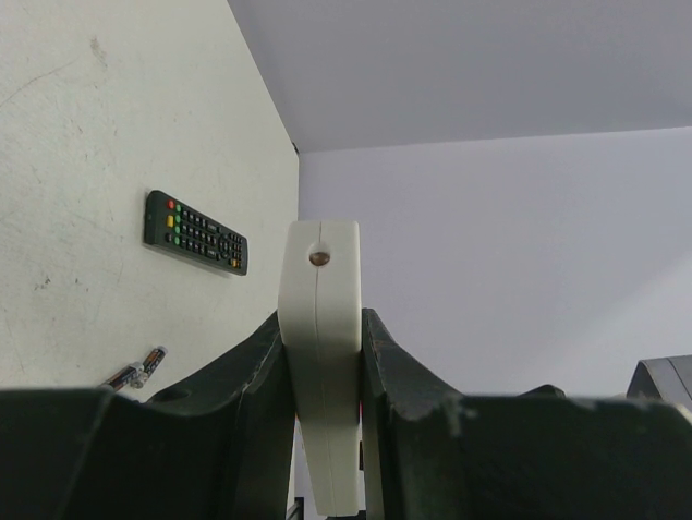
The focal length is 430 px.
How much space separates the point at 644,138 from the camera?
0.919 meters

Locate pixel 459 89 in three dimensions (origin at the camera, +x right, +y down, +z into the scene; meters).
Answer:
(0.213, -0.318, 0.804)

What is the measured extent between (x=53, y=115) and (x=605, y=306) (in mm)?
912

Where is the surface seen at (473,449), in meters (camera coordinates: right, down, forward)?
(0.010, 0.015, 0.034)

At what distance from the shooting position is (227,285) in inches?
20.45

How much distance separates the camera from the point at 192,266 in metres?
0.432

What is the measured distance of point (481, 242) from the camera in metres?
0.895

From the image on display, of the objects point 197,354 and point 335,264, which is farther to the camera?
point 197,354

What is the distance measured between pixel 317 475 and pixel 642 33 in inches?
33.20

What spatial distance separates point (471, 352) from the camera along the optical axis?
837 mm

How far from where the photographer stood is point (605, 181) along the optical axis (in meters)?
0.901

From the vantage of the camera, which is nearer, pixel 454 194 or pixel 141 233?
pixel 141 233

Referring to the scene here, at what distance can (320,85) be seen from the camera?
30.86 inches

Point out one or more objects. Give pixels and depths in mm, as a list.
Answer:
- remote control [196,232]: 404 mm
- batteries [136,373]: 317 mm

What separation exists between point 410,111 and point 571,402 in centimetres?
89.3

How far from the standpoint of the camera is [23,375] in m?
0.230

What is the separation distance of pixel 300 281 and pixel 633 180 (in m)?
1.017

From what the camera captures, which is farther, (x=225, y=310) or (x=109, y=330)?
(x=225, y=310)
